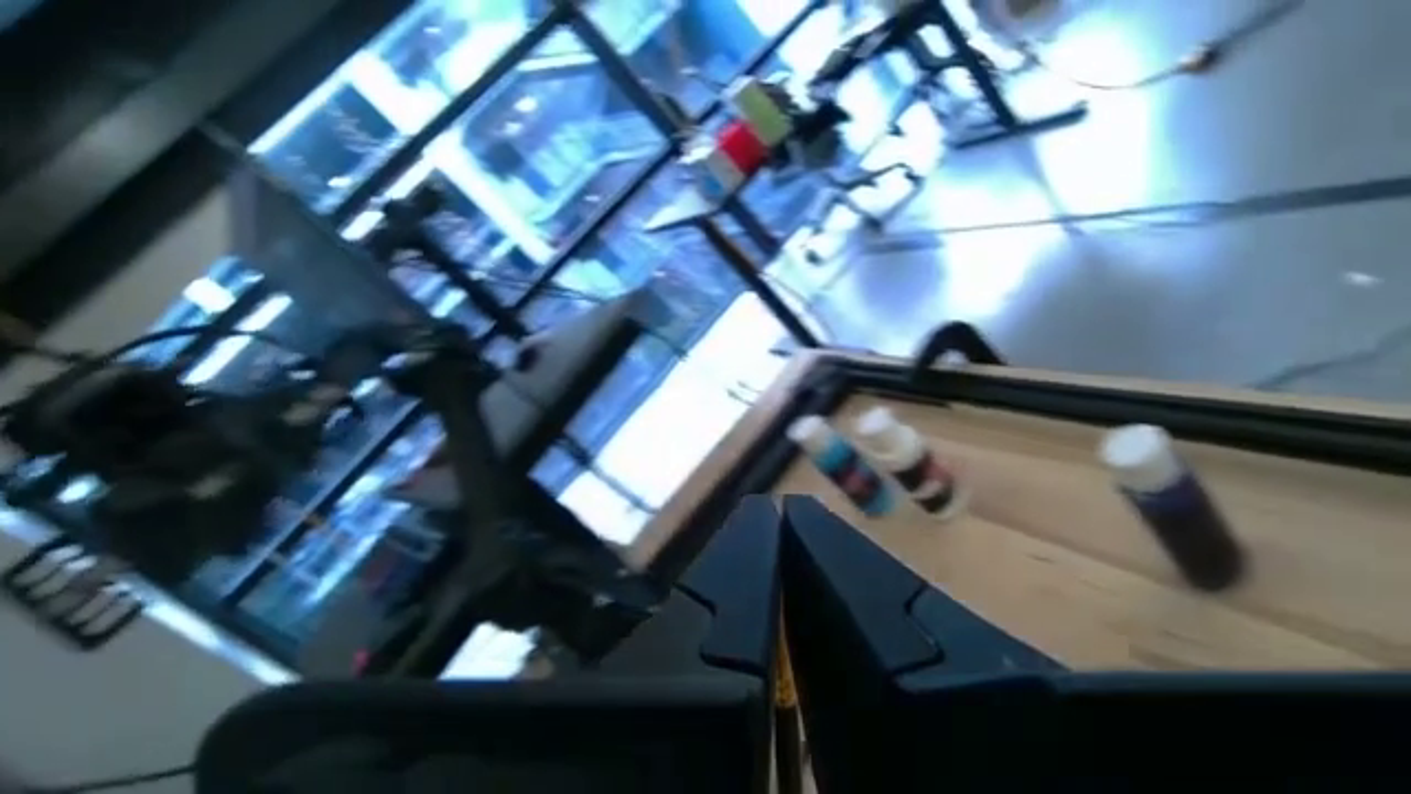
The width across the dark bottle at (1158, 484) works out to 1.2 inches.
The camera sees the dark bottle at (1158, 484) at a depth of 13.1 inches.
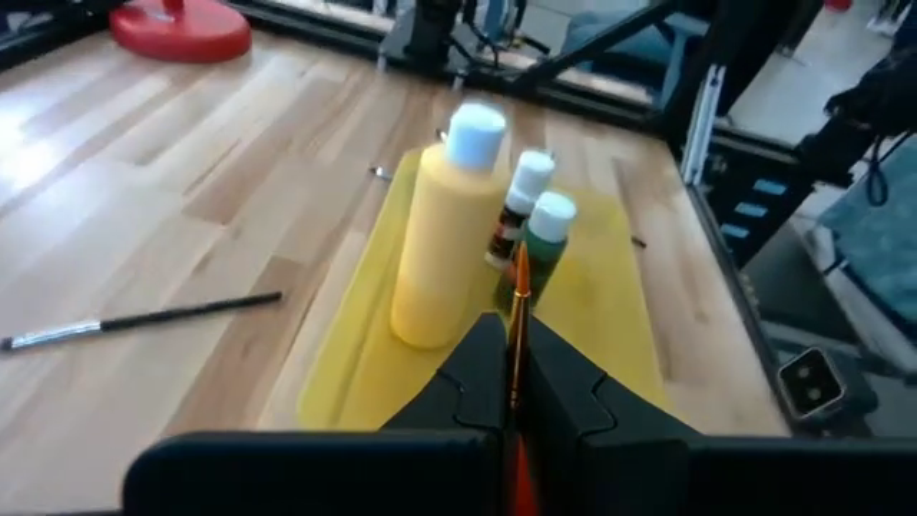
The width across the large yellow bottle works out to 1.8 inches.
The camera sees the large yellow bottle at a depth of 9.0 inches.
